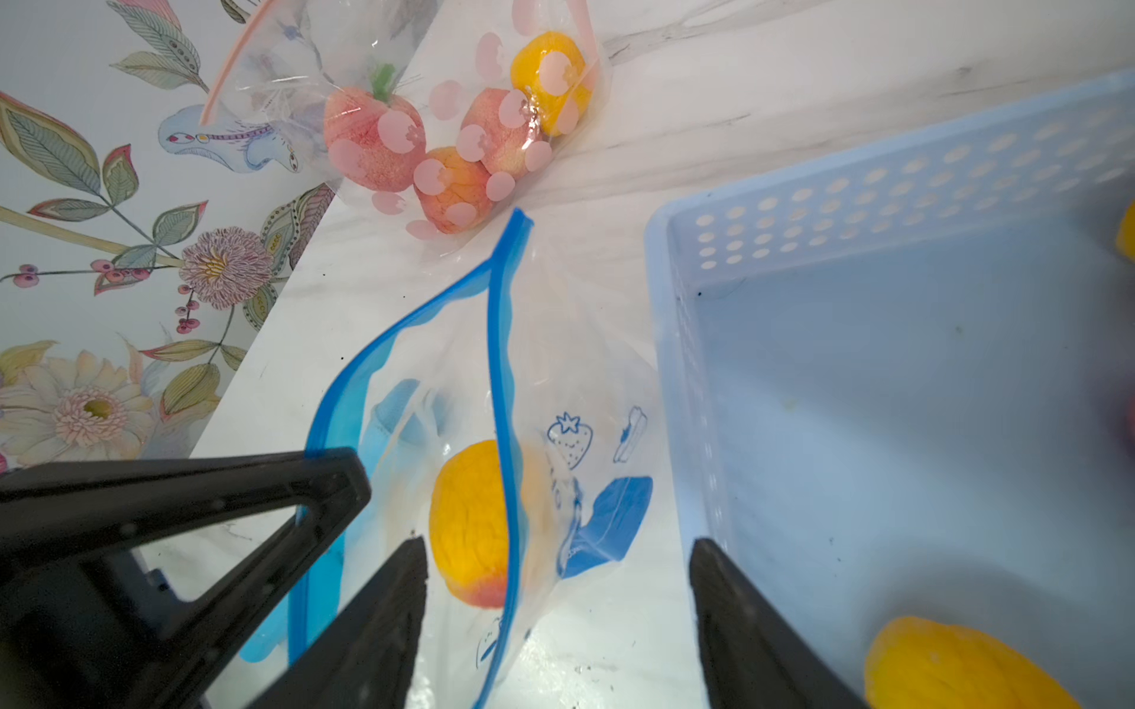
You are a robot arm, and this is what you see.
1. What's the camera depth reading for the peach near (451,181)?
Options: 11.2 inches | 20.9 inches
11.2 inches
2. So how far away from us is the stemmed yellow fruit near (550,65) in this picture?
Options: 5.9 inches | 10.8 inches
10.8 inches
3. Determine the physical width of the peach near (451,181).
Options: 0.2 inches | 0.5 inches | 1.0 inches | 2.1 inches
2.1 inches
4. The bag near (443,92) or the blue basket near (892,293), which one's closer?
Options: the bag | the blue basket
the blue basket
